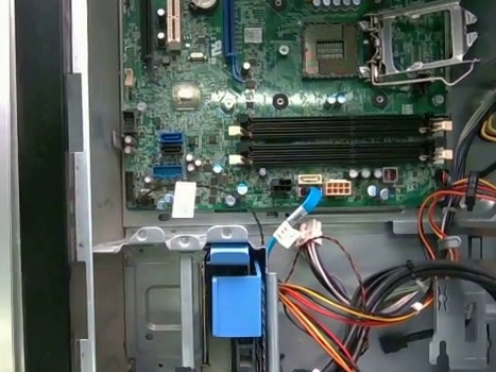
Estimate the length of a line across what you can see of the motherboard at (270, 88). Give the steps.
True span ~ 24.5 cm
Edge pixels: (122, 88), (445, 88)
Apparent span = 445 - 122 = 323 px
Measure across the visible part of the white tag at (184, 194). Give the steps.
True span ~ 2.4 cm
Edge pixels: (182, 218), (186, 182)
Apparent span = sqrt((186 - 182)**2 + (218 - 182)**2) = 36 px
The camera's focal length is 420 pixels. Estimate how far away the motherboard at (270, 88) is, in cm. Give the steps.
Depth = focal length * true span / apparent span = 420 * 24.5 / 323 = 31.9 cm
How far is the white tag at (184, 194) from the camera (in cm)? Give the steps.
Depth = focal length * true span / apparent span = 420 * 2.4 / 36 = 28.0 cm
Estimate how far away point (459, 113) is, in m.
0.325
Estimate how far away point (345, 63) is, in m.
0.317
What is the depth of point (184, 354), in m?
0.185
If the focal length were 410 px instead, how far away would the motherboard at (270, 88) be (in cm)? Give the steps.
Depth = focal length * true span / apparent span = 410 * 24.5 / 323 = 31.1 cm
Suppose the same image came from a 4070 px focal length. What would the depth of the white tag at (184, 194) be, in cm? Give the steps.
Depth = focal length * true span / apparent span = 4070 * 2.4 / 36 = 271.3 cm
